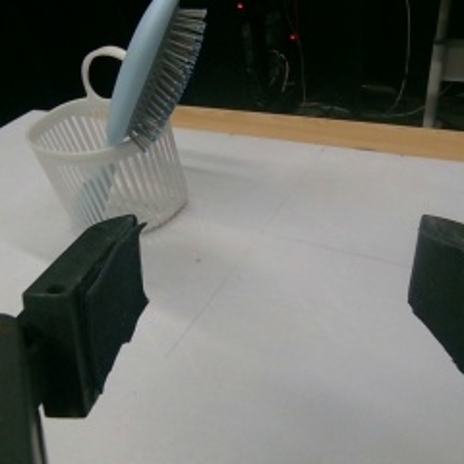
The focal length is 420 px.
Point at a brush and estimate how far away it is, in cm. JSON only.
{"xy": [167, 35], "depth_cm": 25.9}
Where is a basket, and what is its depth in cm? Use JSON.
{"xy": [116, 180], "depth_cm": 34.1}
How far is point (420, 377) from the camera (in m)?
0.238
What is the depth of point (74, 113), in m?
0.419
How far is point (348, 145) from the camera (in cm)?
48.6
